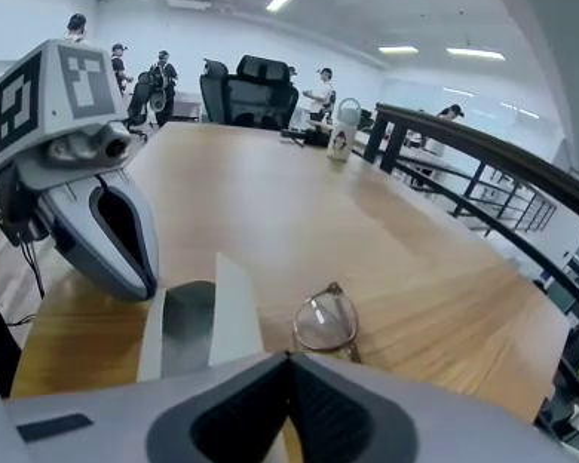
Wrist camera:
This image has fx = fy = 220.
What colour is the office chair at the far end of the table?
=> The office chair is black.
Is the case near [192, 319] or the surface at [409, 236] the nearer one?
=> The case near [192, 319].
hey which is further back, the surface at [183, 207] or the surface at [221, 196]
=> The surface at [221, 196].
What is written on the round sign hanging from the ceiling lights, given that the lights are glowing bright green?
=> The ceiling lights are white, not green, and no round sign can be seen hanging from them.
In this picture, how far from the camera is the surface at [349, 85]?
=> 5270 millimeters.
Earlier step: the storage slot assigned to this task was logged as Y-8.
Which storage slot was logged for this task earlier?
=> The storage slot logged earlier was Y-8.
What's the camera depth reading for the surface at [251, 71]?
=> 1276 millimeters.
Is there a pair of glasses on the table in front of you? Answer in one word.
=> Yes
